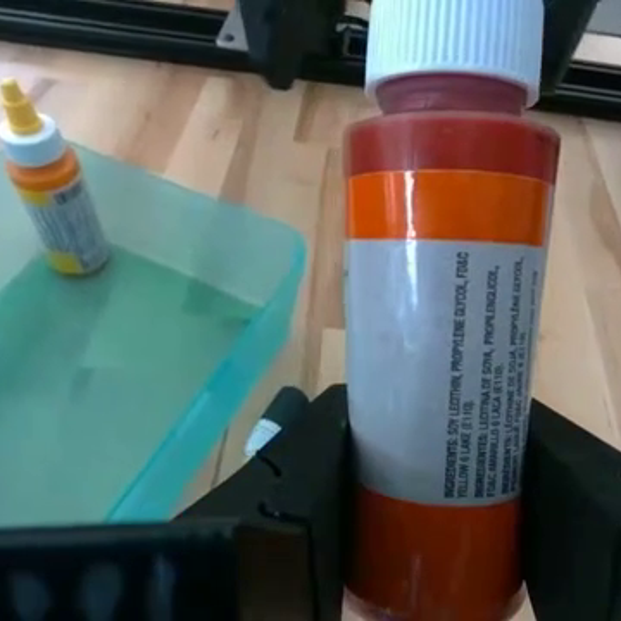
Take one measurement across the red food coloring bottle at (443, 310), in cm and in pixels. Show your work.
Real size: about 2.8 cm
Opposite edges: (345, 310), (538, 310)
Size in the image = 538 - 345 = 193 px
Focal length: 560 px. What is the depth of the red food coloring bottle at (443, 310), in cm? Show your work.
Depth = focal length * real size / size in the image = 560 * 2.8 / 193 = 8.1 cm
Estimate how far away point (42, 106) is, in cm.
44.3
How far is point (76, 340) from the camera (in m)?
0.317
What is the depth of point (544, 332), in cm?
36.4
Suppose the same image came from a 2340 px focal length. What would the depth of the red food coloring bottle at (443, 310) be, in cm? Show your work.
Depth = focal length * real size / size in the image = 2340 * 2.8 / 193 = 33.9 cm
